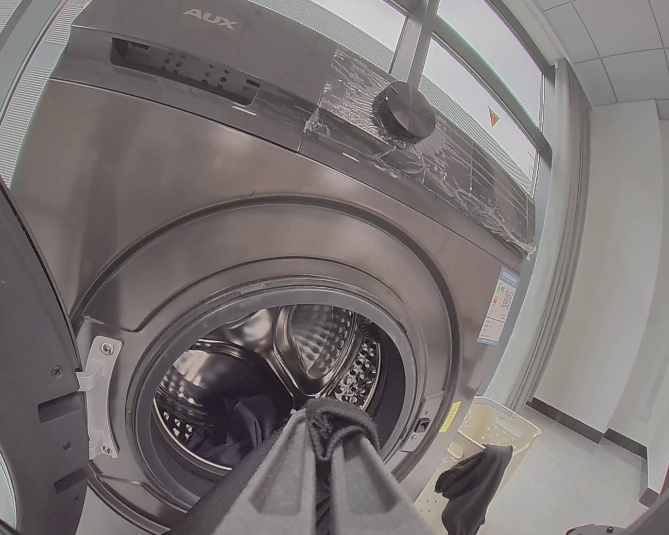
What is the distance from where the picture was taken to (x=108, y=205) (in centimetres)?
14.8

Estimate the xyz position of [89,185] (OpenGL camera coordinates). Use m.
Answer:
(-0.172, 0.059, -0.140)

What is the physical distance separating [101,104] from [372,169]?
0.724ft

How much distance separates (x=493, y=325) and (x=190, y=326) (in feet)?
1.238

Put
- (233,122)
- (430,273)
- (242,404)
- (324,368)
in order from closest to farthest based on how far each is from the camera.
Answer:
(233,122) → (430,273) → (242,404) → (324,368)

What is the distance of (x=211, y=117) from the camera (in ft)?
0.544

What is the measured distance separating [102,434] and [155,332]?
0.124 m

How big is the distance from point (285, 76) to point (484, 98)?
177.8 cm

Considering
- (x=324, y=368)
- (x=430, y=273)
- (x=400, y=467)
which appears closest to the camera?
(x=430, y=273)

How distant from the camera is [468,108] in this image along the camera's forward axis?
1303 mm

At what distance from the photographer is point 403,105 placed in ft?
0.693

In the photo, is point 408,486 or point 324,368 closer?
point 408,486

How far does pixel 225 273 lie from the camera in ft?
0.656

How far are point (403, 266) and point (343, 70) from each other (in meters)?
0.192

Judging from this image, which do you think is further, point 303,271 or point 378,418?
point 378,418

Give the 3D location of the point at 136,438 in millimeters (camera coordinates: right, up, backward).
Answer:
(-178, -157, -178)

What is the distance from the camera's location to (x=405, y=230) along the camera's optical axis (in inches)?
9.90

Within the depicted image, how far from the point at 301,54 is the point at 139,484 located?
17.32 inches

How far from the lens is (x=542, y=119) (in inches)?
66.79

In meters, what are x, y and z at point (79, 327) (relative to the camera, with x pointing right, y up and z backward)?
(-0.199, -0.047, -0.153)

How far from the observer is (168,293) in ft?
0.601

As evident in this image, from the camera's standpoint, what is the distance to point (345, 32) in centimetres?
96.5

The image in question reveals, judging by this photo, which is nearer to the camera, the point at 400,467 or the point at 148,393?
the point at 148,393
